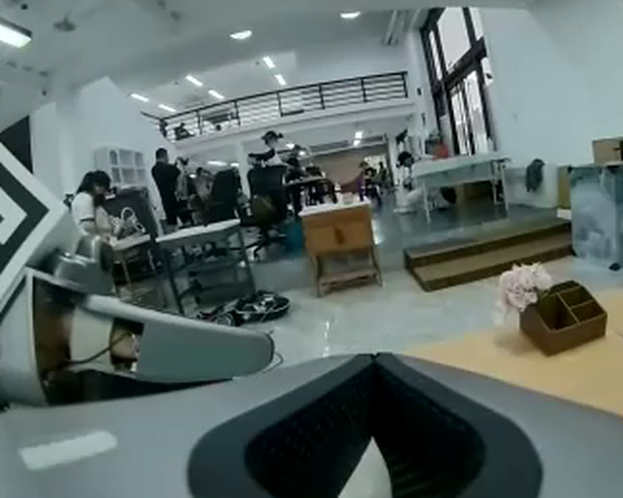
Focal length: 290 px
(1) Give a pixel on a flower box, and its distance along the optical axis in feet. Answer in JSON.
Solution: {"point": [562, 314], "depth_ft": 1.9}
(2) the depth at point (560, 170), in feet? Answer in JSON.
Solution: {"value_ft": 7.2}
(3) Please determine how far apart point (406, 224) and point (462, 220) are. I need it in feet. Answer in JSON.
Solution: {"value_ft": 2.3}
